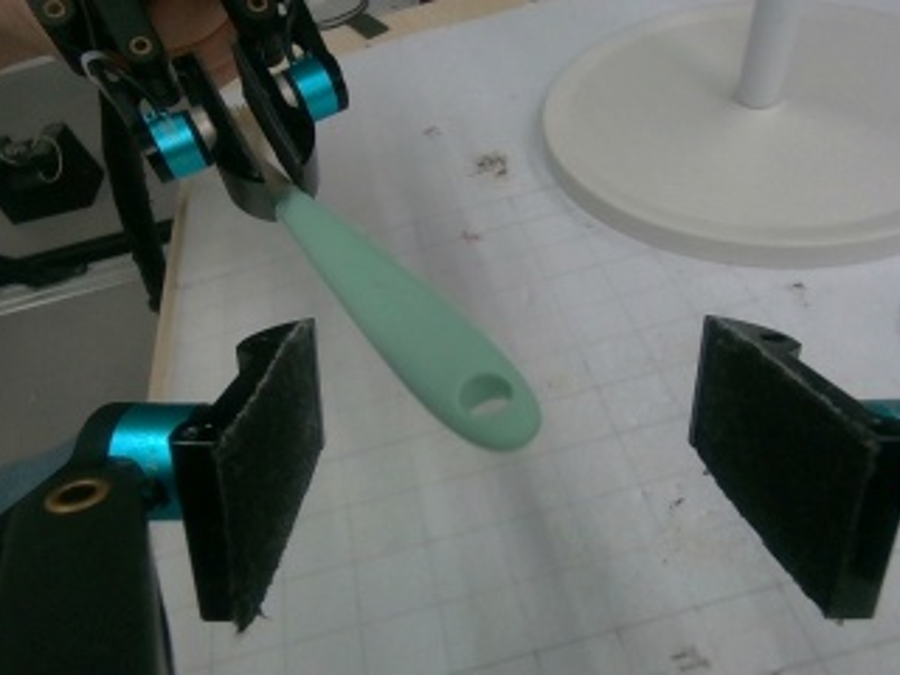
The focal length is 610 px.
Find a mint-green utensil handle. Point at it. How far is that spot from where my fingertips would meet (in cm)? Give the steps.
Where the fingertips would meet: at (493, 371), depth ≈ 11.2 cm
Mint-green utensil handle: at (459, 372), depth ≈ 9.2 cm
Forward = object depth - fingertip depth = 9.2 - 11.2 = -2.0 cm
Right of the fingertips ≈ -0.7 cm
Down from the fingertips ≈ -0.1 cm
Distance = √(forward² + right² + down²) = √((-2.0)² + (-0.7)² + (-0.1)²) = 2.1 cm
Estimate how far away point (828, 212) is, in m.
0.243
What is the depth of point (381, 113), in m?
0.375
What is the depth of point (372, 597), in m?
0.188
